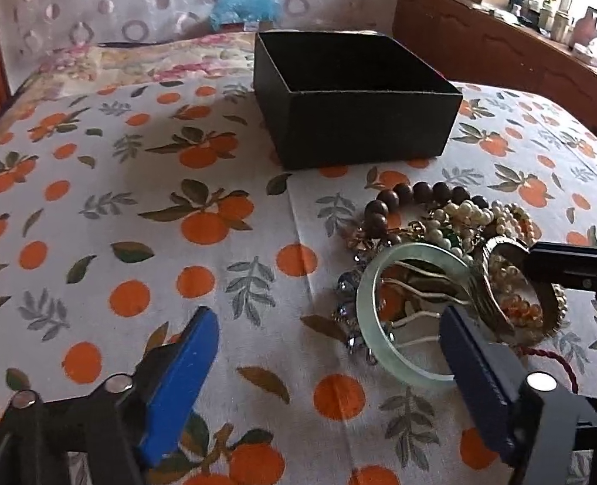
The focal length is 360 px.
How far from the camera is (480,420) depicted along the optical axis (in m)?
0.072

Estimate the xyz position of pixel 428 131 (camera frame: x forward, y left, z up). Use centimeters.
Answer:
(23.5, -9.2, 7.8)

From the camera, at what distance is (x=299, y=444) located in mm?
125

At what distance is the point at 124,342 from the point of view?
0.479 ft

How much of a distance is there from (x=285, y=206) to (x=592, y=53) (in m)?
1.491

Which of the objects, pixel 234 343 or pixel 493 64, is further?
pixel 493 64

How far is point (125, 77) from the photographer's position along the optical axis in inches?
38.57

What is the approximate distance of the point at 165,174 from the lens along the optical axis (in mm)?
223

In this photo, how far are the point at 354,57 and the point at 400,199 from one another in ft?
0.544

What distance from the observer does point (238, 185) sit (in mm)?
220

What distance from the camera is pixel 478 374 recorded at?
0.250 feet

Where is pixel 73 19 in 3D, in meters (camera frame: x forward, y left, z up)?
(1.400, 1.270, 1.165)

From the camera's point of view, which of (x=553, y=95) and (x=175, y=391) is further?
(x=553, y=95)

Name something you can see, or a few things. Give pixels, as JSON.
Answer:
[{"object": "jade bangle", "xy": [410, 307]}]

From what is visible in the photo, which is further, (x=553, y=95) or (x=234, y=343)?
(x=553, y=95)

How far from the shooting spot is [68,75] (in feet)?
3.025

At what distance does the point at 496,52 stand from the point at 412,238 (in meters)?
1.618

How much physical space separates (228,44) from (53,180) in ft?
3.858
